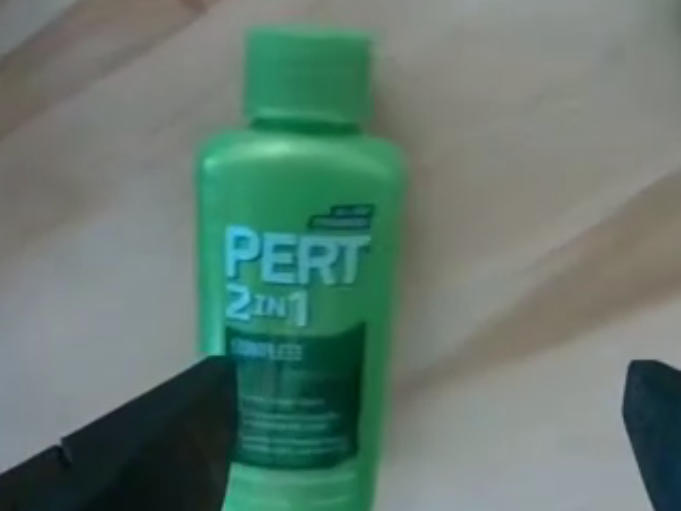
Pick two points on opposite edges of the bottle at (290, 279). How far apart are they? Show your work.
Physical span ≈ 3.6 cm
Edge pixels: (201, 279), (394, 279)
Apparent span = 394 - 201 = 193 px
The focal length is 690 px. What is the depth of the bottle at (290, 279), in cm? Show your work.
Distance from the camera = focal length * physical span / apparent span = 690 * 3.6 / 193 = 12.9 cm
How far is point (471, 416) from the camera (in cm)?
16.2
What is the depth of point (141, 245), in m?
0.148
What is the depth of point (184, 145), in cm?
14.2
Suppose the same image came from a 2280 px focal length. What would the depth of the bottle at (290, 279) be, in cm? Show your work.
Distance from the camera = focal length * physical span / apparent span = 2280 * 3.6 / 193 = 42.5 cm
